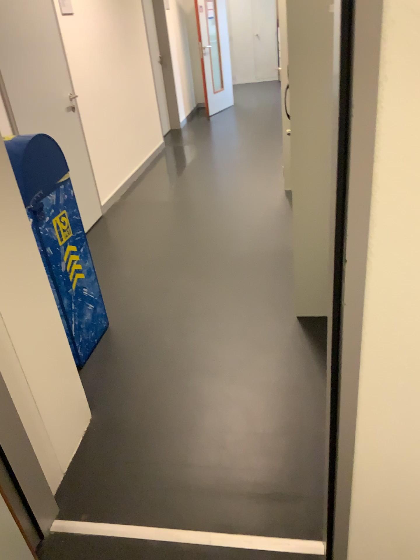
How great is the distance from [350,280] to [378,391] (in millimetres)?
293

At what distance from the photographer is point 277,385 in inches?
80.2

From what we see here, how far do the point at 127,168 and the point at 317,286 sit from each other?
3.11m

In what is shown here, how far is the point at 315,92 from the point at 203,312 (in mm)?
1280

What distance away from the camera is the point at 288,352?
7.34 feet

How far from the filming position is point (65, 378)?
1.82 meters

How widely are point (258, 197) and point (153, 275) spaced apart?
4.97 ft

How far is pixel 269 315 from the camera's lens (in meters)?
2.54

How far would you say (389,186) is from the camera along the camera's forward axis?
752 mm

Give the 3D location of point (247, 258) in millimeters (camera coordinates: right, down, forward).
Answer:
(258, -107, 3131)

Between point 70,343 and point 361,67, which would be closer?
point 361,67

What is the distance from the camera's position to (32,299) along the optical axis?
1.57 metres

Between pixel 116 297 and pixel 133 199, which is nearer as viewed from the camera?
pixel 116 297

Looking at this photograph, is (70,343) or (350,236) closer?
(350,236)

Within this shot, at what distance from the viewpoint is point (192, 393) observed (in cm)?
205

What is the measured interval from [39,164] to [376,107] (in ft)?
5.30

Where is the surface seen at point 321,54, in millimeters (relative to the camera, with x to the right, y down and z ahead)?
(450, -876, 1854)

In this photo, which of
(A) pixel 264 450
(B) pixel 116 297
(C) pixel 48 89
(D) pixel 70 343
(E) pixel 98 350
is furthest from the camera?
(C) pixel 48 89

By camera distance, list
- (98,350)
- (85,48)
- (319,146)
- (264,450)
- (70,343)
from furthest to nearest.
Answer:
(85,48), (98,350), (70,343), (319,146), (264,450)

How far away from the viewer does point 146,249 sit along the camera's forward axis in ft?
11.2

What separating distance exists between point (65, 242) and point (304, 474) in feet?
4.70

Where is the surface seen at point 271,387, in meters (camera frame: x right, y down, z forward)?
(0.27, 0.49, 2.03)

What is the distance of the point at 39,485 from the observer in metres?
1.51
